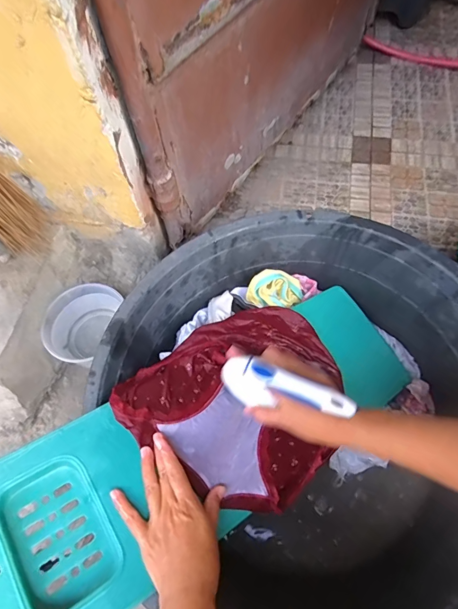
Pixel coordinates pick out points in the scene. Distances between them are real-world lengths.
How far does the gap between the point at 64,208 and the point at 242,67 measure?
1.307ft

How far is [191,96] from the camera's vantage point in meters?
0.589

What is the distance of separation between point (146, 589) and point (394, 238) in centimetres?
54.3

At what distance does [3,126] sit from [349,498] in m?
0.719

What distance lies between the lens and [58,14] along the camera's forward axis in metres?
0.382

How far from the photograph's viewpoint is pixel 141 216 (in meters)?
0.653

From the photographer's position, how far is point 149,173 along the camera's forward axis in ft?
2.009

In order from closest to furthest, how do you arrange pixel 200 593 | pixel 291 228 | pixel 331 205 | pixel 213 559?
1. pixel 200 593
2. pixel 213 559
3. pixel 291 228
4. pixel 331 205

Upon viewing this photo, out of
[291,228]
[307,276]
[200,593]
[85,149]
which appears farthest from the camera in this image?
[307,276]

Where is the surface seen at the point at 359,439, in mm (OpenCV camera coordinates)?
(133, 138, 388)

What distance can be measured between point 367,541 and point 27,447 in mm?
466

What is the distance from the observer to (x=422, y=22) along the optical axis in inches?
52.00

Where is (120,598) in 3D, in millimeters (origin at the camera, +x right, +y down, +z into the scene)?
(-105, 287, 366)

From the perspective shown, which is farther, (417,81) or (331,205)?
(417,81)

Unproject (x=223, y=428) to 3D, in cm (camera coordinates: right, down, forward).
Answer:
(-0.7, 15.7, 48.0)

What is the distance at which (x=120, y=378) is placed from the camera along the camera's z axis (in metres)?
0.529

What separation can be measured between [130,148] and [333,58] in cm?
72.5

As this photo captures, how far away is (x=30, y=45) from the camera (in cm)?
41.6

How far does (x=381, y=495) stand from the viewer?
554 millimetres

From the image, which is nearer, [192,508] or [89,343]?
[192,508]

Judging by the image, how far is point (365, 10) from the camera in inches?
40.67

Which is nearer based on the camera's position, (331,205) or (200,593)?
(200,593)

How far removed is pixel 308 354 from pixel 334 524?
0.245 m
